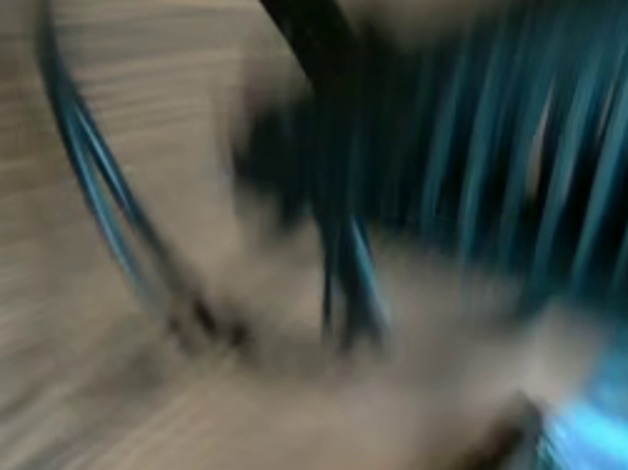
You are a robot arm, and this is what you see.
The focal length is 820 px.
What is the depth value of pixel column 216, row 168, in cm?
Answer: It's roughly 27.3 centimeters from the lens.
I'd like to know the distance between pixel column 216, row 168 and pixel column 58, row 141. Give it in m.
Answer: Roughly 0.067 meters.
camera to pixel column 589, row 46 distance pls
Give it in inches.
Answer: Looks like 3.5 inches.
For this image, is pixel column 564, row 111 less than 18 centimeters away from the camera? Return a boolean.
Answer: True
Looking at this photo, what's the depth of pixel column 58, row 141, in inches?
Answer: 8.5 inches from the camera.
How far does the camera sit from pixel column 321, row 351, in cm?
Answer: It's about 35.5 centimeters away.
